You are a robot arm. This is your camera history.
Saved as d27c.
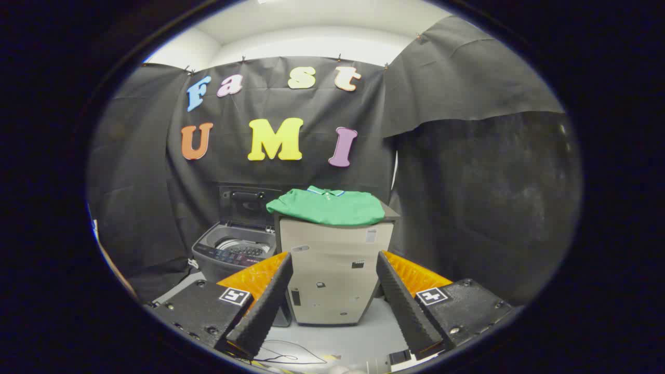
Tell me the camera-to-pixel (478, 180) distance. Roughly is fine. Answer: 17 inches
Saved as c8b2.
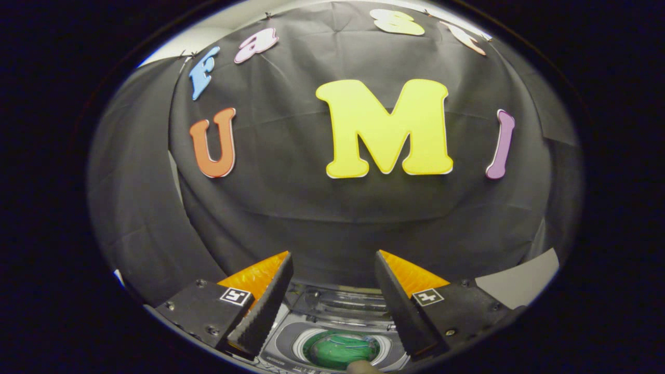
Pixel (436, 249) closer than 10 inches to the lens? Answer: no
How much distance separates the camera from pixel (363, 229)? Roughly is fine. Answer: 20 inches
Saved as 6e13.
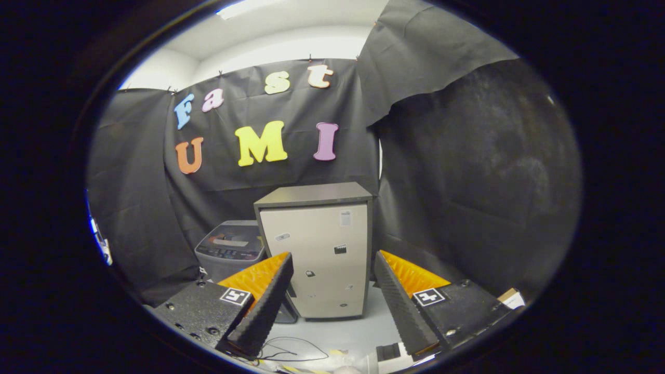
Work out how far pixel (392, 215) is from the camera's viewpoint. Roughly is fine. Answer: 29 inches
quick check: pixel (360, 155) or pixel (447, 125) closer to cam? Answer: pixel (447, 125)
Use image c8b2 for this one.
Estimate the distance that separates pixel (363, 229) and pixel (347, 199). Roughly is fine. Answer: 5 inches
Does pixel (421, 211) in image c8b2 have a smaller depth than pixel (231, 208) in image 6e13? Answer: yes
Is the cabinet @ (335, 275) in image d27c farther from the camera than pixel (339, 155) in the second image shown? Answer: yes
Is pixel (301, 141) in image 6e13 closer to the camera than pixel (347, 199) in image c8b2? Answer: no
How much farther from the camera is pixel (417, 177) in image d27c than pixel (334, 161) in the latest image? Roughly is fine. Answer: 6 inches
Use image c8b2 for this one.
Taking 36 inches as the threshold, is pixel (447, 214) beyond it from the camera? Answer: no
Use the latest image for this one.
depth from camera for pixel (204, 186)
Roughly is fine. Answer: 23 inches
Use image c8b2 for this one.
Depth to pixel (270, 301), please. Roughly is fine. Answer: 3 inches
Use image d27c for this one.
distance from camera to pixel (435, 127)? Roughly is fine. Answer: 25 inches
